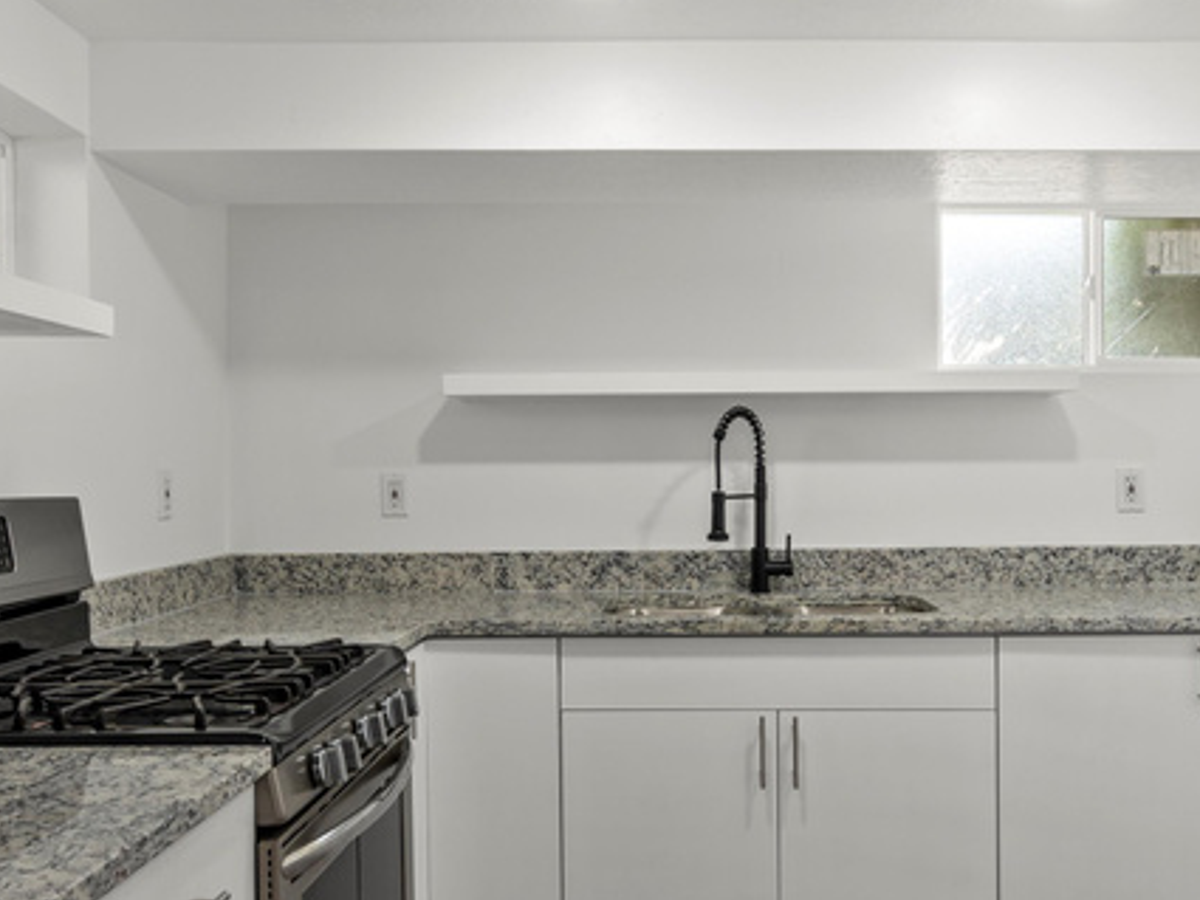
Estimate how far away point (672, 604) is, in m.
3.188
